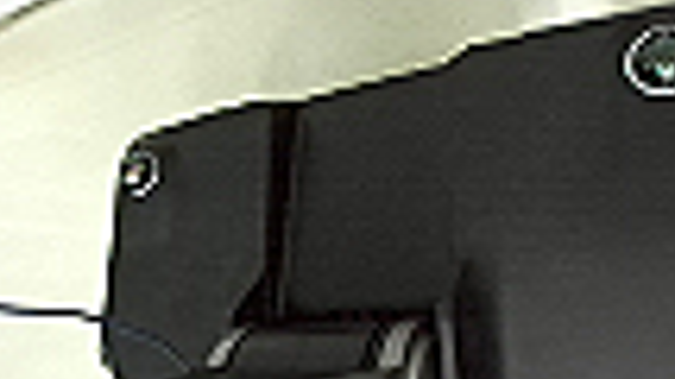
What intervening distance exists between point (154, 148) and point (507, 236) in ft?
1.408

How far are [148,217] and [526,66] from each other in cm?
44.6

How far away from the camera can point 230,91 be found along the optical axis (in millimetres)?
1003

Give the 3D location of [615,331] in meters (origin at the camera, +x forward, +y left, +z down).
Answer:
(0.401, -0.203, 0.104)

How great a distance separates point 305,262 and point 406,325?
0.195 m

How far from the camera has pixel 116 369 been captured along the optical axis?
0.637 m

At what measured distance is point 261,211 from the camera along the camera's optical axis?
58.7 centimetres

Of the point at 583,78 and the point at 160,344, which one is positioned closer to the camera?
the point at 583,78

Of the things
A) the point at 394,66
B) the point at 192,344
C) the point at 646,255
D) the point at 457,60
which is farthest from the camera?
the point at 394,66

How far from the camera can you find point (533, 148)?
1.487 feet

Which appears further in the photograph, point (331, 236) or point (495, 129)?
point (331, 236)

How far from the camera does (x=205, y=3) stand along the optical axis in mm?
1056

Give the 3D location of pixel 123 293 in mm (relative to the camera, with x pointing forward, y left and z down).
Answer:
(663, 245, 120)

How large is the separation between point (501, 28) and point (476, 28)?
36 mm

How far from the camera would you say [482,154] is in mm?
469

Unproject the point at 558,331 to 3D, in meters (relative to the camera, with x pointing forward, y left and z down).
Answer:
(0.414, -0.166, 0.107)

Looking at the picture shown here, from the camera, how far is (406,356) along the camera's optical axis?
0.388m

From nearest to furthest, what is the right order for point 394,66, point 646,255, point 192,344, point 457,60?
point 646,255 < point 457,60 < point 192,344 < point 394,66

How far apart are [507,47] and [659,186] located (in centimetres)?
16.7

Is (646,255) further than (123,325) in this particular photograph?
No

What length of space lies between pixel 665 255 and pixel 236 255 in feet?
1.284

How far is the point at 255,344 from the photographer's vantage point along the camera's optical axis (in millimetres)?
444

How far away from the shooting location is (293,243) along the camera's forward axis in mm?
600
